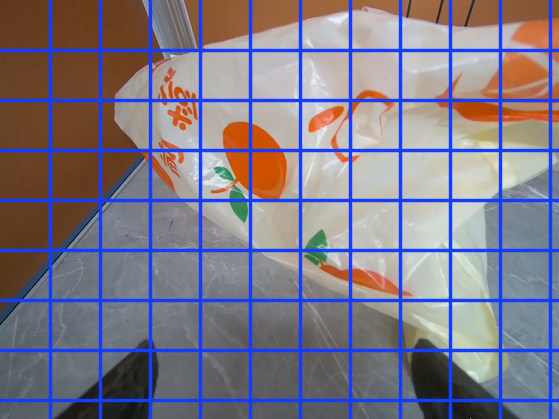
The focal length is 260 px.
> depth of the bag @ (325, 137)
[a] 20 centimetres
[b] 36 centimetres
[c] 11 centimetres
c
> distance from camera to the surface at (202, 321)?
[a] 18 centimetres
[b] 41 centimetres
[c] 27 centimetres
a
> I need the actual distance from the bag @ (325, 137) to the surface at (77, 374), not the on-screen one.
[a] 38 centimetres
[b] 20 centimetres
b
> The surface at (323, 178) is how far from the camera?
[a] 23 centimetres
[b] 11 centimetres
b
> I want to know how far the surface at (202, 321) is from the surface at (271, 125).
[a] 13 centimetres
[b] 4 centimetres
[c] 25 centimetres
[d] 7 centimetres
a
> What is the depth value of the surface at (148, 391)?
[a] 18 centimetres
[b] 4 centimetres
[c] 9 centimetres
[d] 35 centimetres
c
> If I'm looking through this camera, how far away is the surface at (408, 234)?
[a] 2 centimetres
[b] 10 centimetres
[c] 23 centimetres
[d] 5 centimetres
b
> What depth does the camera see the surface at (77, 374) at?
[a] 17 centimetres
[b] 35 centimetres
a
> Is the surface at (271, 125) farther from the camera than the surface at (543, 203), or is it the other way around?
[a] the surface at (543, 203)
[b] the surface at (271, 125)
a
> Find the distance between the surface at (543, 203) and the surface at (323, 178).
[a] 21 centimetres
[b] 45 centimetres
a
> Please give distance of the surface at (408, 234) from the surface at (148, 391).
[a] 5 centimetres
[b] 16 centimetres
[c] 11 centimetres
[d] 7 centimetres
c
